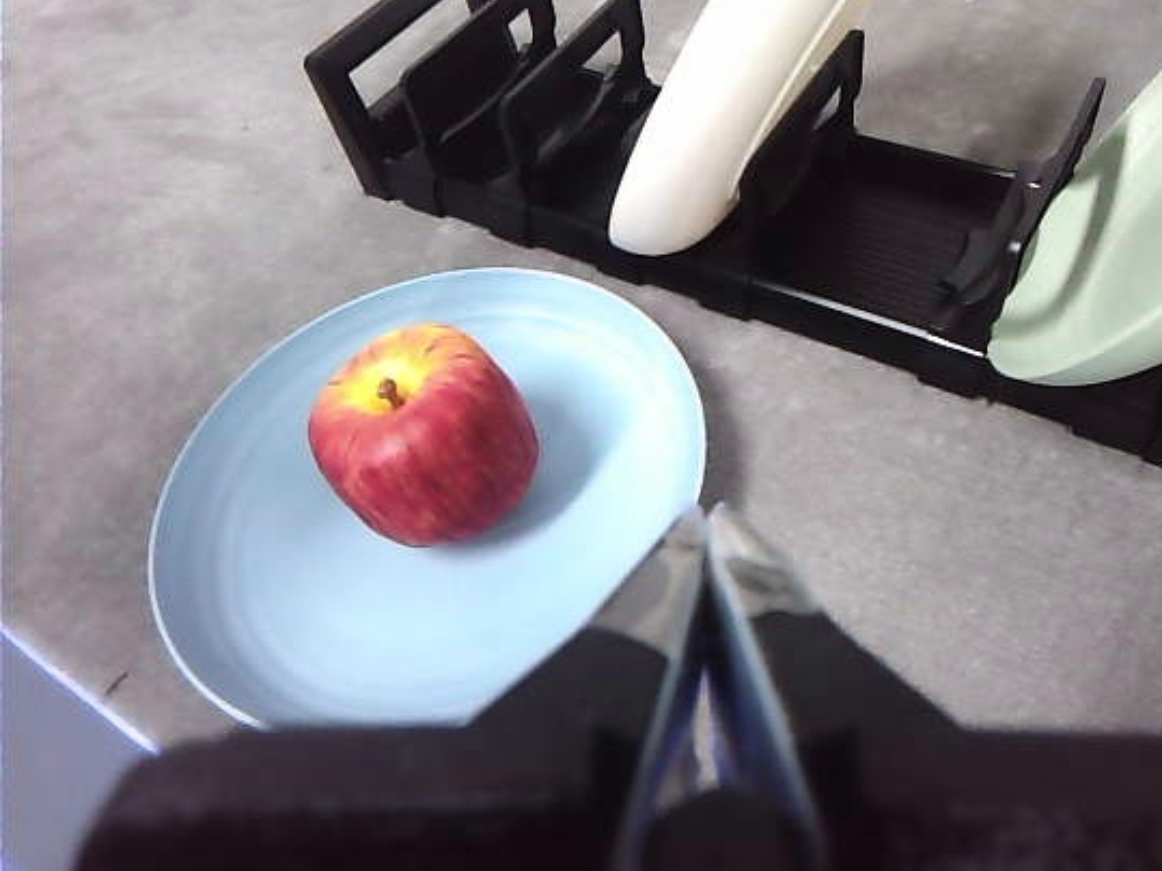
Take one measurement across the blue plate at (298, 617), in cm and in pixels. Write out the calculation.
Real span ≈ 19.9 cm
Edges: (211, 700), (613, 298)
Span in pixels = √((613 − 211)² + (700 − 298)²) = 569 px
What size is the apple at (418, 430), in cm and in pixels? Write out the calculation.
Real span ≈ 7.4 cm
Edges: (355, 355), (495, 522)
Span in pixels = √((495 − 355)² + (522 − 355)²) = 218 px
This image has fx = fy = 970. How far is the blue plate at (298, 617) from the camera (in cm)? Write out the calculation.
Distance = focal length × real span / span in pixels = 970 × 19.9 / 569 = 33.9 cm
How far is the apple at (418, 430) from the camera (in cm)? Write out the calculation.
Distance = focal length × real span / span in pixels = 970 × 7.4 / 218 = 32.9 cm
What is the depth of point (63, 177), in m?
0.541
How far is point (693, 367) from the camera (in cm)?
40.4
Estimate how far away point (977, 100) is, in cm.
49.8
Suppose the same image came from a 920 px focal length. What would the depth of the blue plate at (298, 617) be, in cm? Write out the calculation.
Distance = focal length × real span / span in pixels = 920 × 19.9 / 569 = 32.2 cm
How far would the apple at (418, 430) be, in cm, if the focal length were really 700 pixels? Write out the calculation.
Distance = focal length × real span / span in pixels = 700 × 7.4 / 218 = 23.8 cm
